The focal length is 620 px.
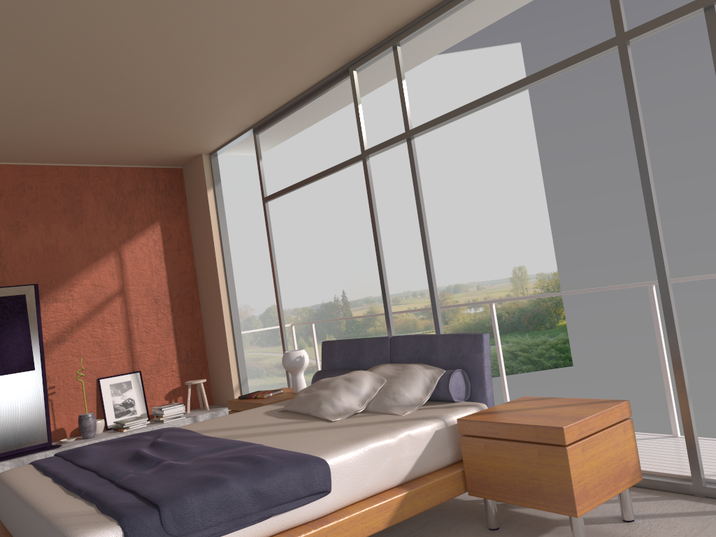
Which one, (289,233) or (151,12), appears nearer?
(151,12)

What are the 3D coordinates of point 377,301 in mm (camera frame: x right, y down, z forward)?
(766, 1250, 23846)

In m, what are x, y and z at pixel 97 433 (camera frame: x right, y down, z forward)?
(-2.66, 1.68, 6.34)

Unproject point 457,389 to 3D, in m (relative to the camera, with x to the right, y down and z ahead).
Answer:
(0.58, 0.70, 3.59)

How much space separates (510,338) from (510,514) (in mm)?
21003

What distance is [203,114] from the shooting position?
18.9 ft

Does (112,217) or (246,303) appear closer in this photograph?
(112,217)

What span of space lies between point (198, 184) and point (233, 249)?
56.2 feet

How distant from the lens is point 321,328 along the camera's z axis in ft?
78.2

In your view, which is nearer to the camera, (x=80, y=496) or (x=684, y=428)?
(x=80, y=496)

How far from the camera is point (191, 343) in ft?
24.0

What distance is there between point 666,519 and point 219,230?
539 cm

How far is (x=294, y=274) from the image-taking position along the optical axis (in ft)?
78.7

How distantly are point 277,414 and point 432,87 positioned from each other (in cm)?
2195

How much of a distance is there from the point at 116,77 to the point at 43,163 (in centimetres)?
247

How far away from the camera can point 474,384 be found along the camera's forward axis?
3.65m

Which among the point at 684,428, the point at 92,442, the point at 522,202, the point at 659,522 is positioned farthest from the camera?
the point at 522,202

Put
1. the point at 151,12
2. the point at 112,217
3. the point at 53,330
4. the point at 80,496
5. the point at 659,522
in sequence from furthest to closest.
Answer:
the point at 112,217 → the point at 53,330 → the point at 151,12 → the point at 659,522 → the point at 80,496

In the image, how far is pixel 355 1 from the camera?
402cm

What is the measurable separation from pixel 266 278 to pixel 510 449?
70.6 ft

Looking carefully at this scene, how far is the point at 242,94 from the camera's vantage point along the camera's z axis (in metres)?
5.39

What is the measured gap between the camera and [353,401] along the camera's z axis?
3.72m

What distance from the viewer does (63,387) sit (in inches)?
252
